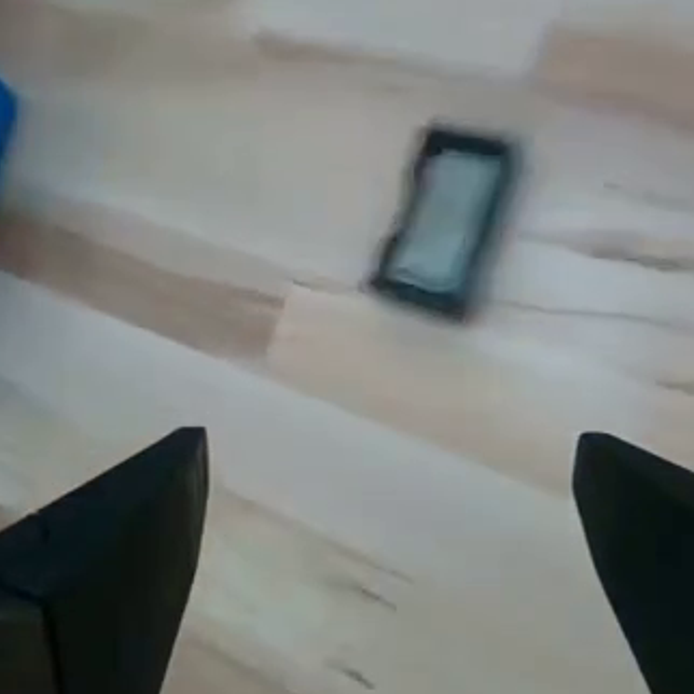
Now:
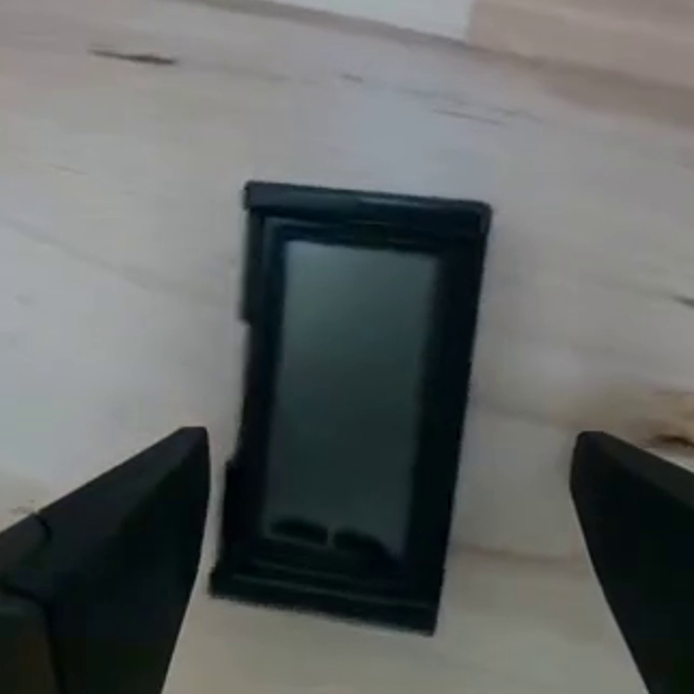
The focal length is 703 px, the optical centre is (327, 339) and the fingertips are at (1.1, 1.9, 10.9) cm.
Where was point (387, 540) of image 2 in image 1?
[442, 278]
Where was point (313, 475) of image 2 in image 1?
[424, 246]
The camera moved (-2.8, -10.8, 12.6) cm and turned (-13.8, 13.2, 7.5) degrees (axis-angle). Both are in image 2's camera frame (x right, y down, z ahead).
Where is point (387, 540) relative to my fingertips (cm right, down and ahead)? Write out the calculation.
In image 1: (442, 278)
Lens distortion: small
Corrected for the turn = (442, 278) rotated by (13.8, -13.2, -7.5) degrees = (260, 97)
Shift in y = 97 - 540 = -443 px
Pixels from centre = 97 - 339 = -242 px
Depth = (focal length × move down - pixels from centre × move ahead) / shift = (703 × (-10.8) - (-242) × 12.6) / (-443) = (-7592.4 - (-3049.2)) / (-443) = -4543.2 / (-443) = 10.3 cm
Right of the camera = (x - centre x) × depth / focal length = (387 - 327) × 10.3 / 703 = 0.9 cm
Down from the camera = (y - centre y) × depth / focal length = (540 - 339) × 10.3 / 703 = 2.9 cm
Offset = (right, down, depth) - fingertips = (0.9, 2.9, 10.3) - (1.1, 1.9, 10.9) = (-0.2, 1.0, -0.6) cm
Between the fingers? yes
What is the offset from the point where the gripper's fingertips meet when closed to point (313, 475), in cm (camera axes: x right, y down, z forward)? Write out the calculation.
In image 1: (424, 246)
Lens distortion: small
Corrected for the turn = (424, 246) rotated by (13.8, -13.2, -7.5) degrees = (236, 63)
Shift in y = 63 - 475 = -412 px
Pixels from centre = 63 - 339 = -276 px
Depth = (focal length × move down - pixels from centre × move ahead) / shift = (703 × (-10.8) - (-276) × 12.6) / (-412) = (-7592.4 - (-3477.6)) / (-412) = -4114.8 / (-412) = 10.0 cm
Right of the camera = (x - centre x) × depth / focal length = (313 - 327) × 10.0 / 703 = -0.2 cm
Down from the camera = (y - centre y) × depth / focal length = (475 - 339) × 10.0 / 703 = 1.9 cm
Offset = (right, down, depth) - fingertips = (-0.2, 1.9, 10.0) - (1.1, 1.9, 10.9) = (-1.3, 0.0, -0.9) cm
Between the fingers? yes
